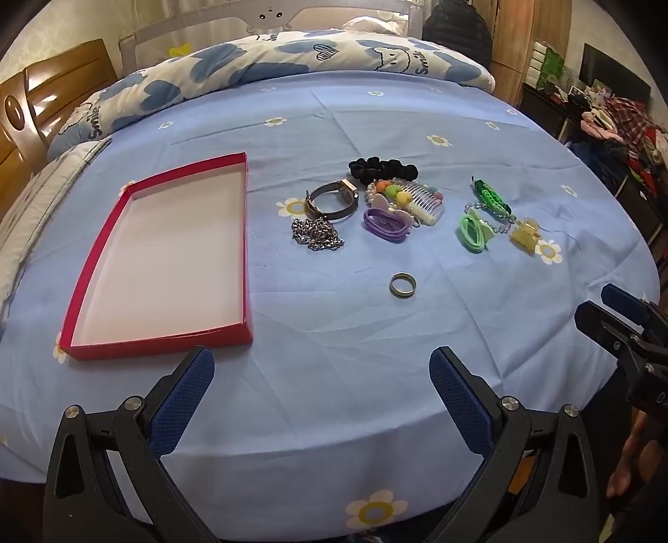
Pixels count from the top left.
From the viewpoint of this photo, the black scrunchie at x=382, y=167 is 30.0cm away.
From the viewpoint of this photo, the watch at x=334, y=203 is 29.5cm away.
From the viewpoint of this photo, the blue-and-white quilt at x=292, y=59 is 64.2cm away.
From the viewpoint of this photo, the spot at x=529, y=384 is 15.0cm away.
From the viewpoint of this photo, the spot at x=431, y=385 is 16.2cm away.
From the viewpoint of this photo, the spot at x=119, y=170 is 39.9cm away.
